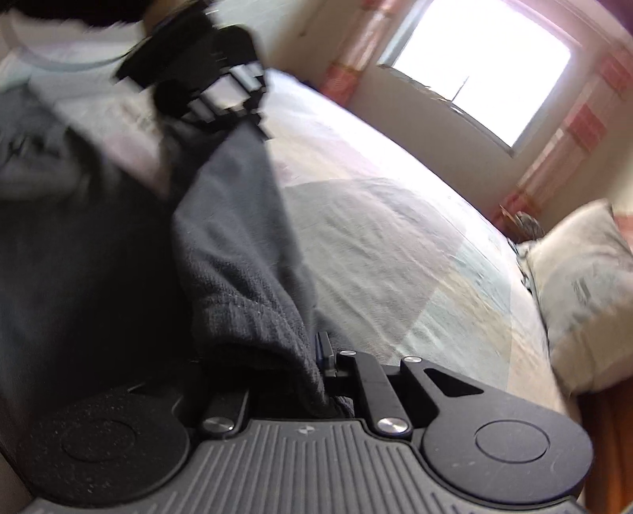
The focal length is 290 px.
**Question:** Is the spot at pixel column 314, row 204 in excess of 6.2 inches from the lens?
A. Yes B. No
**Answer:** A

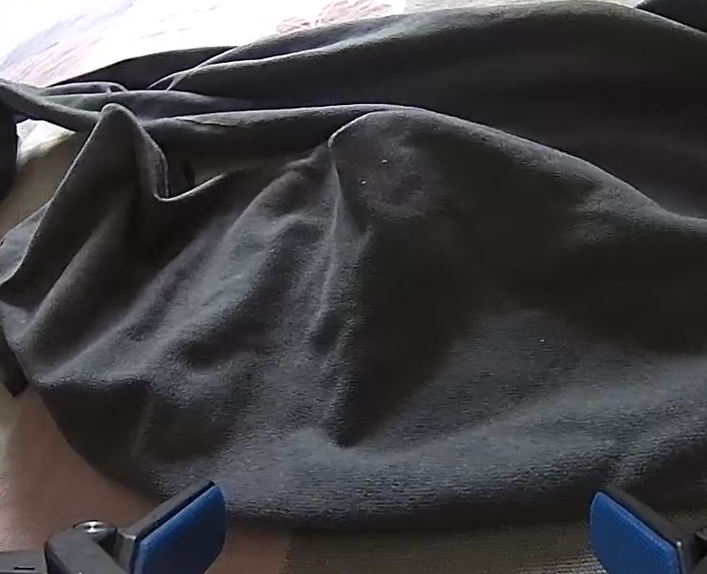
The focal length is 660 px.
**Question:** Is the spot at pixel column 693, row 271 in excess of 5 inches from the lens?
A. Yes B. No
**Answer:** A

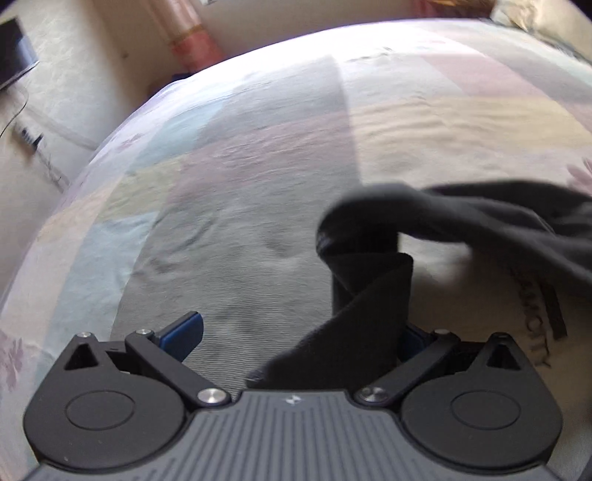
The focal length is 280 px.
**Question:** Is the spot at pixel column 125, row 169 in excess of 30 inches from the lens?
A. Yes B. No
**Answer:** B

